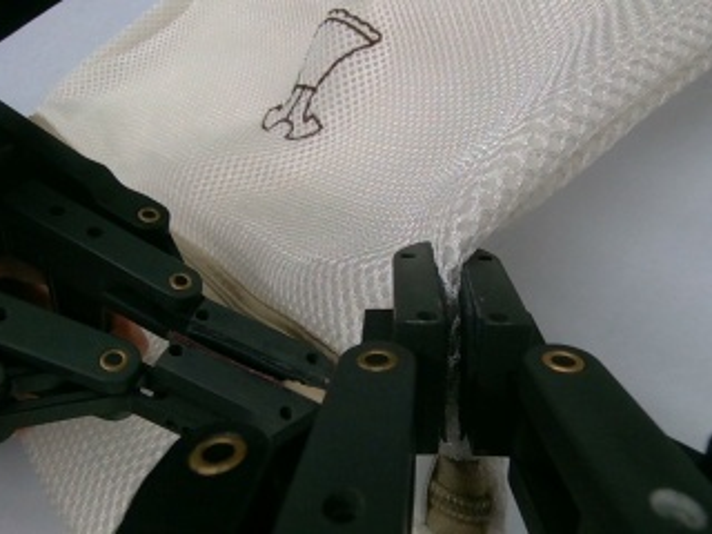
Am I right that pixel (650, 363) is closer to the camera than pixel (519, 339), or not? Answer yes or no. No
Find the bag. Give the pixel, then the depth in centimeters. (430, 123), 21 cm
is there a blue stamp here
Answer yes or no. No
